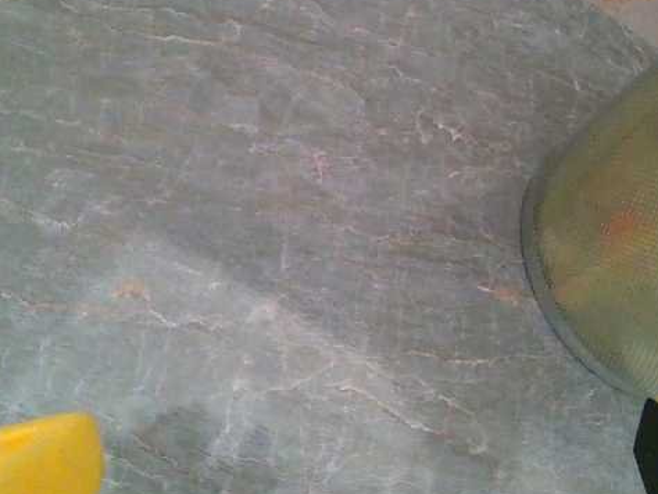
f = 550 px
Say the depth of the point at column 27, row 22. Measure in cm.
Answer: Around 34.5 cm
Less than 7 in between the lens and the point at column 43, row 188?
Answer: No
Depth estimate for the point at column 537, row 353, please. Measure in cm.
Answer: Around 36.1 cm
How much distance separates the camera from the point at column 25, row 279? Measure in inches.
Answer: Around 11.9 in
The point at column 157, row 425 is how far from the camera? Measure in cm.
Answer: Around 29.5 cm
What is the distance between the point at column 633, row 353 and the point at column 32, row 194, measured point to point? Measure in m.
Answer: Around 0.376 m
